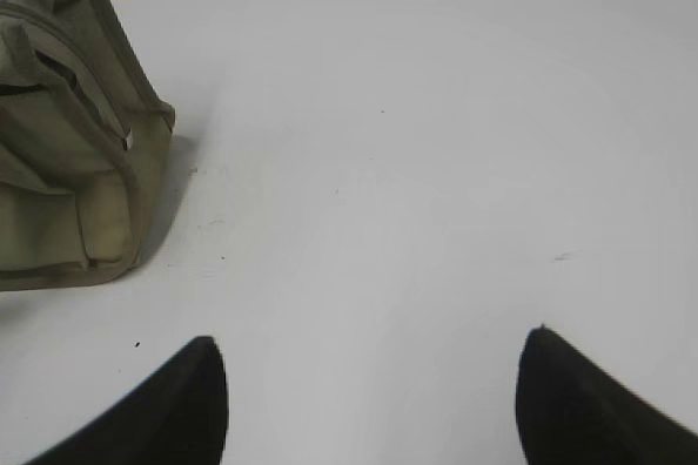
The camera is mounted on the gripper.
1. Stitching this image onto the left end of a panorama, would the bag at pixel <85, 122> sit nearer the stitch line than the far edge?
No
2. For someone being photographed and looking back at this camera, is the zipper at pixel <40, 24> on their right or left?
Right
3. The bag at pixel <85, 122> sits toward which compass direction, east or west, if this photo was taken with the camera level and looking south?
East
